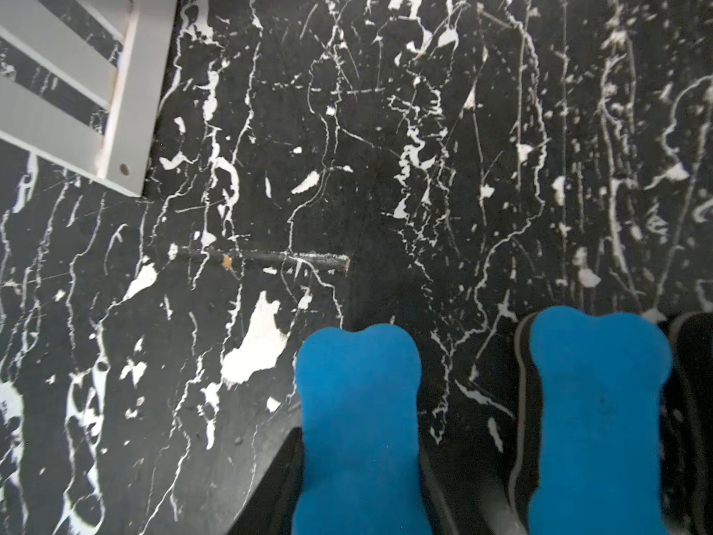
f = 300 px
Question: Could you tell me how far apart the spot at (x=492, y=516) and the spot at (x=267, y=451) really are? (in mm)
Answer: Around 101 millimeters.

Question: Could you tell me how far apart the spot at (x=537, y=308) and the blue eraser near (x=358, y=417) really are? (in mm)
Answer: Around 81 millimeters.

Question: Could you tell me how far apart the spot at (x=403, y=497) and the spot at (x=447, y=325) really are? (in mm)
Answer: Around 62 millimeters.

Question: Could you tell me how far apart the spot at (x=205, y=225) and the spot at (x=600, y=377) really are? (in mm)
Answer: Around 177 millimeters.

